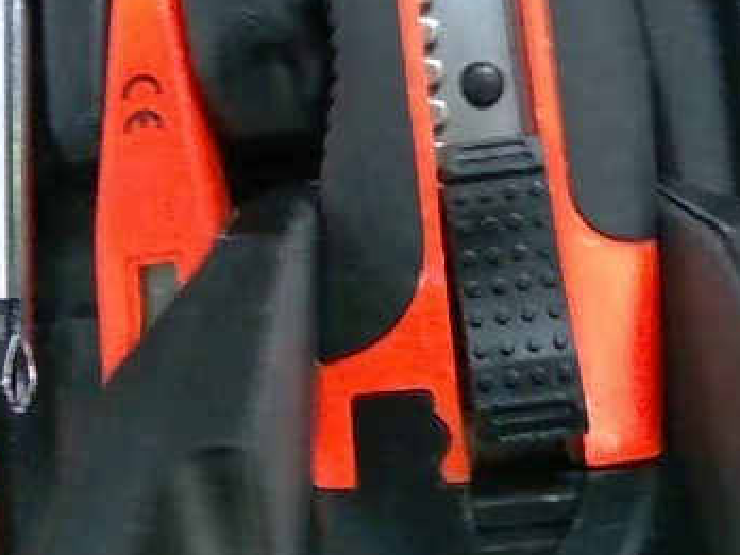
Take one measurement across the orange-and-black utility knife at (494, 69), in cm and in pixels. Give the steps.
Actual size ≈ 3.6 cm
Edges: (338, 70), (646, 69)
Size in the image = √((646 − 338)² + (70 − 69)²) = 308 px
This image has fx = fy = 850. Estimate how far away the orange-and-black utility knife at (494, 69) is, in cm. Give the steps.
Distance from the camera = focal length × actual size / size in the image = 850 × 3.6 / 308 = 9.9 cm
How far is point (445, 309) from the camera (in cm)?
9.2
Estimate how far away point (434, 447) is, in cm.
9.1
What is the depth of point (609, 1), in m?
0.098
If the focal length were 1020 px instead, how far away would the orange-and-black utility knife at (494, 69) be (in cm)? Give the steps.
Distance from the camera = focal length × actual size / size in the image = 1020 × 3.6 / 308 = 11.9 cm
